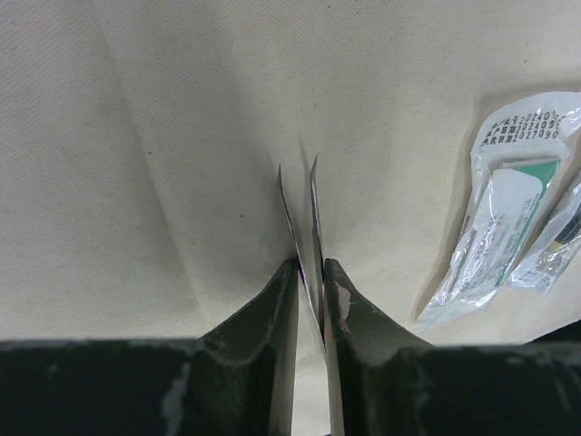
From the camera, how far is the spot at column 570, row 40?
(1) 0.13 meters
(2) 0.20 meters
1
Depth check: which is nearer the camera, the spot at column 550, row 122 or the spot at column 5, row 326?
(1) the spot at column 5, row 326
(2) the spot at column 550, row 122
1
The spot at column 8, row 252 to the spot at column 5, row 326, how far?
(1) 0.06 meters
(2) 0.03 meters
(3) 0.11 meters
(4) 0.21 meters
2
In this picture, how far from the camera is the spot at column 278, row 243?
(1) 0.14 meters
(2) 0.28 meters
1
Which has more distance from the camera: the spot at column 273, row 341 or the spot at column 8, row 252?
(1) the spot at column 8, row 252
(2) the spot at column 273, row 341
1
What's the camera depth reading for the spot at column 166, row 53?
(1) 0.03 meters
(2) 0.09 meters
(3) 0.05 meters
2
Please determine how far apart the spot at column 278, row 243 and the spot at column 273, row 341 are.
(1) 0.06 meters
(2) 0.03 meters
(3) 0.01 meters
(4) 0.14 meters
1
